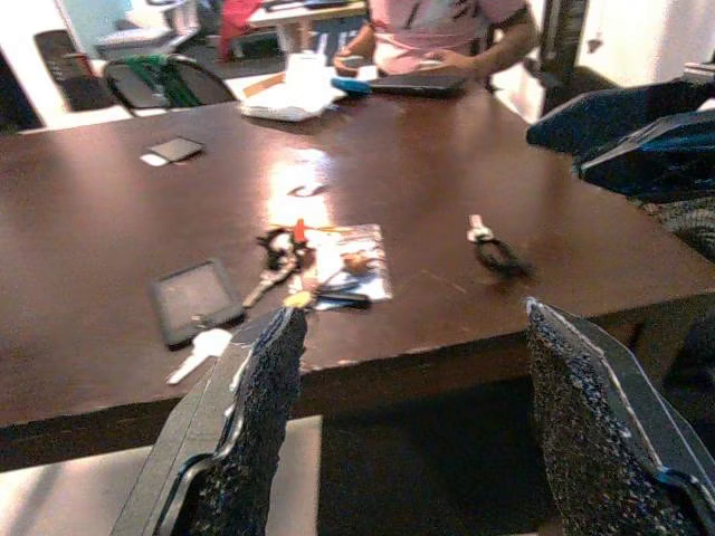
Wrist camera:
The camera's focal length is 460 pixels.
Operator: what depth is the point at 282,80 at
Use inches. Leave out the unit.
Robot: 33.0
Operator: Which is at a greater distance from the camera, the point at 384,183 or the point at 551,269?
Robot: point at 384,183
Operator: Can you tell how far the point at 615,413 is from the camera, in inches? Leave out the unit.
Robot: 2.9
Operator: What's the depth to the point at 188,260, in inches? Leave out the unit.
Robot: 16.8
